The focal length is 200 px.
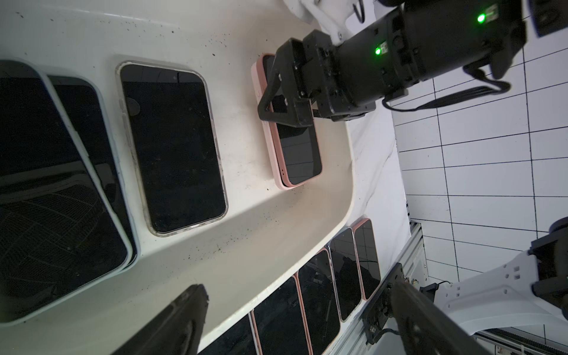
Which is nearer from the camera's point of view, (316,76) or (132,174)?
(316,76)

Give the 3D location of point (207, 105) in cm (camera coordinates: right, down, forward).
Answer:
(-9.1, -7.3, 21.5)

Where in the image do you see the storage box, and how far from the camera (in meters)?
(246, 242), 0.251 meters

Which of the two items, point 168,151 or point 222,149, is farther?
point 222,149

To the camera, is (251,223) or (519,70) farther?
(519,70)

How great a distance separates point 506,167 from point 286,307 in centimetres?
59.8

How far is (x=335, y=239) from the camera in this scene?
36.0cm

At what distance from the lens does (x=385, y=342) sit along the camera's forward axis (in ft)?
1.52

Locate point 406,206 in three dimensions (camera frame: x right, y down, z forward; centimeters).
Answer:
(34.7, 8.3, 60.1)

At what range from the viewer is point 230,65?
0.25 meters

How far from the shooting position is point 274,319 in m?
0.27

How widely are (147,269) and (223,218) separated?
0.08 m

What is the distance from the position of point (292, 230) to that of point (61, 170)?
222mm

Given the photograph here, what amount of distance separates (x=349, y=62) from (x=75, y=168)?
216 millimetres

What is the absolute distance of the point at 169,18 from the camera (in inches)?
7.81

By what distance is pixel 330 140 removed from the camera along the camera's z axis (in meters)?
0.29

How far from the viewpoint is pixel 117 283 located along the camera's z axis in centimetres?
16.9

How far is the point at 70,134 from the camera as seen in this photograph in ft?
0.47
